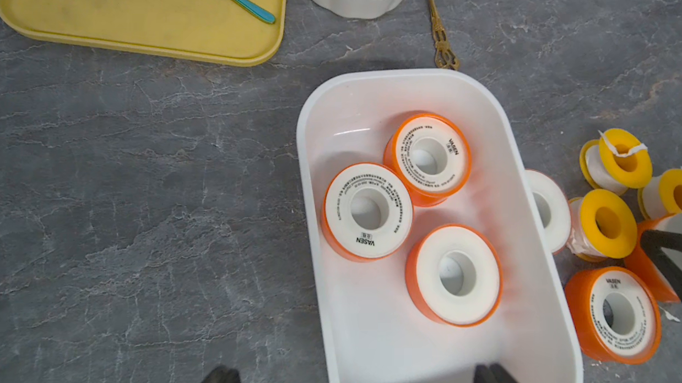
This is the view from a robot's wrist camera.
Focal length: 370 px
Please report the left/right offset of the orange-flanged sealing tape spool at [614, 311] from the gripper. (Unit: millimetres) Positive means right.
224
Side of the glossy white storage box at [401, 361] with respect to the end effector: left or right?
right
Tell me the along-axis distance from the gripper's tips to the orange-flanged sealing tape spool at [614, 311]. (Unit: millimetres)
171
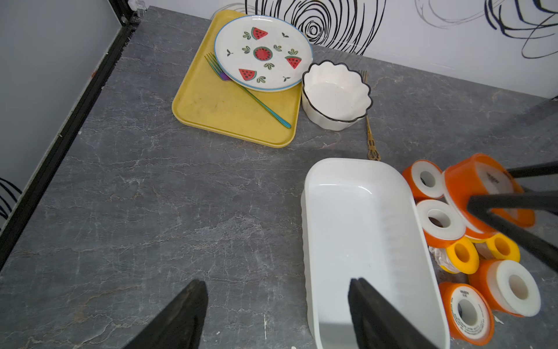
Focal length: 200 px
Please report the left/right offset of the yellow tray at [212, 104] from the gripper. (Unit: millimetres) Count right as positive.
-121
Side of the orange-flanged white sealing tape spool at [469, 316] with respect to the end effector: left or right?
right
Tell me the along-axis distance from the gripper's tips to the yellow tray. (Unit: millimetres)
321
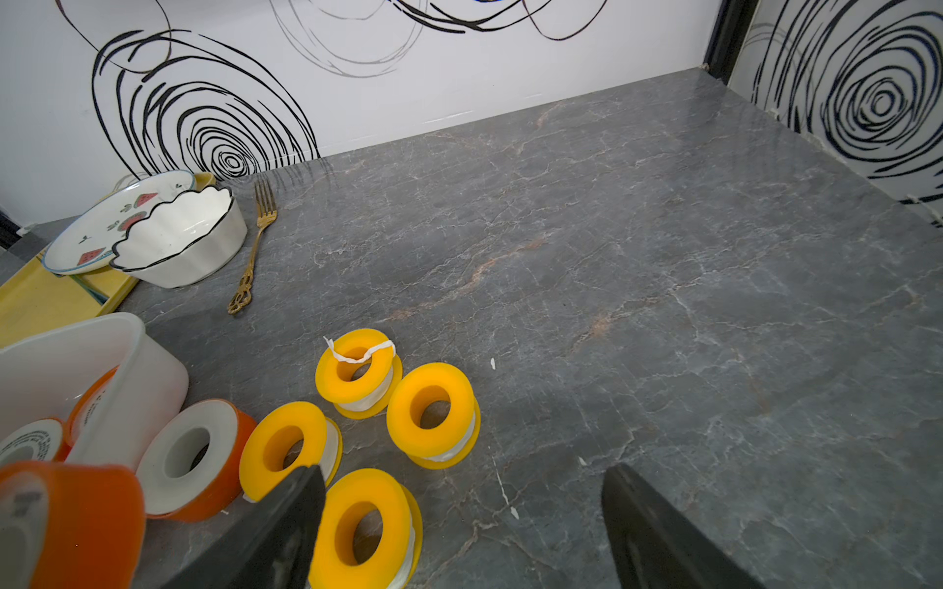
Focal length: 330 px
Please report the left/right offset of the yellow spool at [437, 448] from the gripper. (Unit: millimetres) Use signs: + is right.
-15
Tell me the along-axis distance from the gripper's tips to the yellow spool at [437, 448]. (Unit: millimetres)
71
